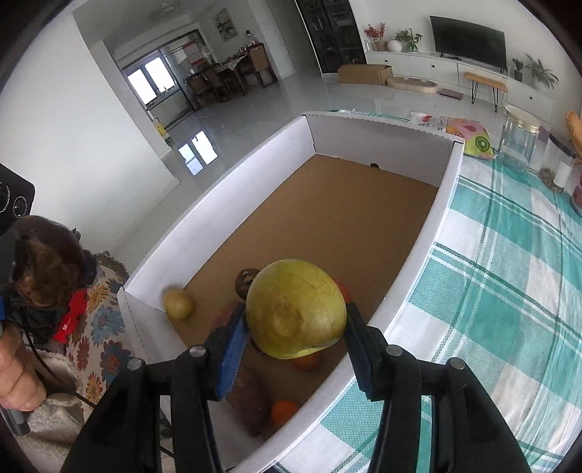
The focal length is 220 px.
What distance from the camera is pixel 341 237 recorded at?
317mm

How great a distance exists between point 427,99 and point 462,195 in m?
2.072

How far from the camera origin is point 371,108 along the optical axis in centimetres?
164.3

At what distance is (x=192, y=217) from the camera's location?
1.050 feet

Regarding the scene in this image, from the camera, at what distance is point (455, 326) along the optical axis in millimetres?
202

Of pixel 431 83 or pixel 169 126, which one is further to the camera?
pixel 169 126

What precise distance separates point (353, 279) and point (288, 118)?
221.7 cm

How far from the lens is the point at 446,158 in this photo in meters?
0.257

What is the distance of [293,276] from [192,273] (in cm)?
31.7

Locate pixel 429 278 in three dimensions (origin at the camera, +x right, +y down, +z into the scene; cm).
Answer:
(17.2, 3.5, 24.7)

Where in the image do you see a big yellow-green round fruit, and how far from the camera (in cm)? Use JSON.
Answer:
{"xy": [297, 310], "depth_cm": 9.2}

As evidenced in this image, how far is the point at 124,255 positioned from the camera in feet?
5.146

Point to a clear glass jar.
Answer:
[518, 136]

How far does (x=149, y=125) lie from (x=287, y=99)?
73.54 inches

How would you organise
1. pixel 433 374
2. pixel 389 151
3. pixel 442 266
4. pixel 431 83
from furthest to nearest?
1. pixel 431 83
2. pixel 389 151
3. pixel 442 266
4. pixel 433 374

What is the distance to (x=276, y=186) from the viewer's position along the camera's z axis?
0.424 m

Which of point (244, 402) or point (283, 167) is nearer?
point (244, 402)

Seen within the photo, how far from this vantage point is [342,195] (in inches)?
14.30

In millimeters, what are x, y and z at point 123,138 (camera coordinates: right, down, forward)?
(-1369, -903, 1231)
